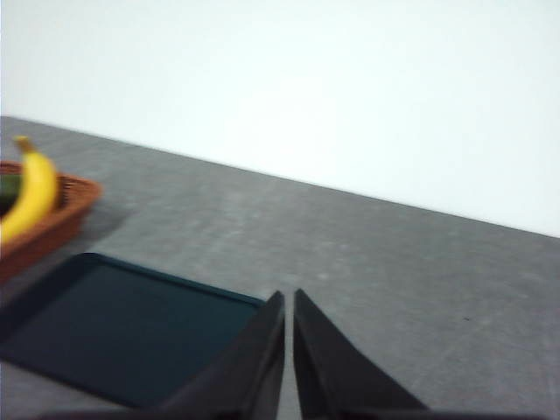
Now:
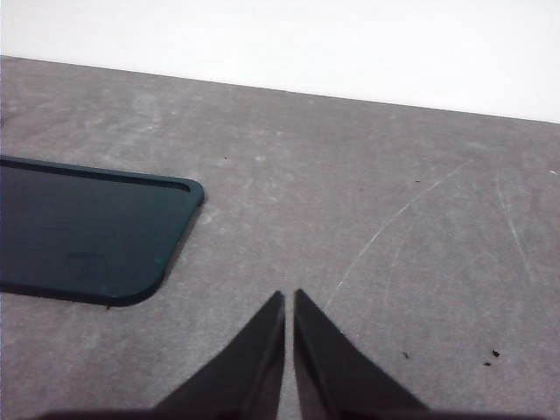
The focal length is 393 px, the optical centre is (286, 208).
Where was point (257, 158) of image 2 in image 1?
[321, 276]
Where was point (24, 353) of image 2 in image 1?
out of view
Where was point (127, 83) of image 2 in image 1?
[219, 179]
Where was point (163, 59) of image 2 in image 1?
[250, 158]
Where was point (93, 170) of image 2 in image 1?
[188, 281]
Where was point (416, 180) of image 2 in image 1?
[466, 317]
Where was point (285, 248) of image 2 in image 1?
hidden
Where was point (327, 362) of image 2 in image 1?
on the gripper
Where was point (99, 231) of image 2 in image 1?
[190, 348]
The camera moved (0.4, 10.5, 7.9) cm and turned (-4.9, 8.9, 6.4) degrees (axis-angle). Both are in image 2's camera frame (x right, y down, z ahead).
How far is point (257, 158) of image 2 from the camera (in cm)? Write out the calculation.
Same point in image 1: (321, 276)
Lens distortion: small
With the camera's turn undone = (321, 276) rotated by (4.9, -8.9, -6.4) degrees = (265, 241)
Shift in y = 241 − 158 = 83 px
Pixels from centre = 241 − 208 = 33 px
Depth = (focal length × move down − pixels from centre × move ahead) / shift = (393 × 10.5 − 33 × 7.9) / 83 = (4126.5 − 260.7) / 83 = 3865.8 / 83 = 46.6 cm
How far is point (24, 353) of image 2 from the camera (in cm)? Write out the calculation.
Same point in image 1: out of view, so can't triangulate
Estimated depth ≈ 22.8 cm
